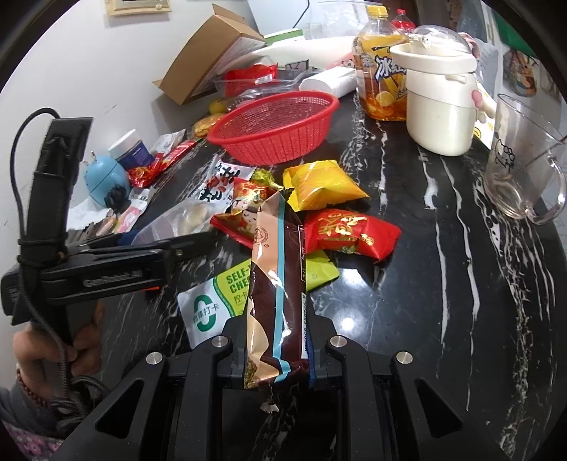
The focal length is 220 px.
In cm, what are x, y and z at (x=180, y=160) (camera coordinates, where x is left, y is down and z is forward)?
(19.9, -16.5, 38.6)

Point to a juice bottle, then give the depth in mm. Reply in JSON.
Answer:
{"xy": [381, 71], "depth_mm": 212}

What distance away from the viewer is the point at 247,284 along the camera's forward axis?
0.534ft

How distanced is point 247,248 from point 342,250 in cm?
8.5

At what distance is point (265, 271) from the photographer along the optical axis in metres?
0.091

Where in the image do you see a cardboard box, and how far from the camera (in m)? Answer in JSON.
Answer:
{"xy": [209, 60], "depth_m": 0.330}

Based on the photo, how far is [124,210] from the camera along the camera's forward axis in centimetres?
32.1

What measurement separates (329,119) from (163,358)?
0.265 meters

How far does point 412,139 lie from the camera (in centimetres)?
23.8

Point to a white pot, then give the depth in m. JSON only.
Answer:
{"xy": [439, 103], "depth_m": 0.148}

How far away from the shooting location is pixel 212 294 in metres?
0.165

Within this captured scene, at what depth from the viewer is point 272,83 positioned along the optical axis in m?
0.399

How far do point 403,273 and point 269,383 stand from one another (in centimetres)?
12.5

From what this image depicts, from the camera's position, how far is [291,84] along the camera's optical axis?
0.375m

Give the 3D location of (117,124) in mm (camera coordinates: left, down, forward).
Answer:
(378, -275, 350)

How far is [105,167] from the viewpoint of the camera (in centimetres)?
29.3

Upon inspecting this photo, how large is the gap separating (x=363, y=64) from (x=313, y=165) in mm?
211

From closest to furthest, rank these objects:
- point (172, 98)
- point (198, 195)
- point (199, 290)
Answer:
point (199, 290)
point (198, 195)
point (172, 98)

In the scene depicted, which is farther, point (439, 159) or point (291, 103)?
point (291, 103)

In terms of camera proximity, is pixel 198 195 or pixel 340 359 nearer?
pixel 340 359

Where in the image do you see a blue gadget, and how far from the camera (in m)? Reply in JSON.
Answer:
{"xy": [105, 177], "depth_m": 0.296}

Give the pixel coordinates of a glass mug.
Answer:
(521, 167)
